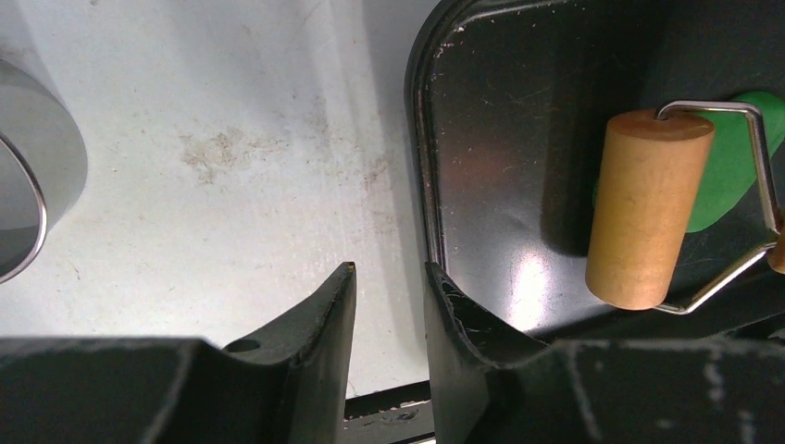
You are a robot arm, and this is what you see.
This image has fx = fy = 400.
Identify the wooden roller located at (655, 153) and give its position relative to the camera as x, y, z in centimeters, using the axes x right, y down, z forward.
11.1, -3.0, 16.8
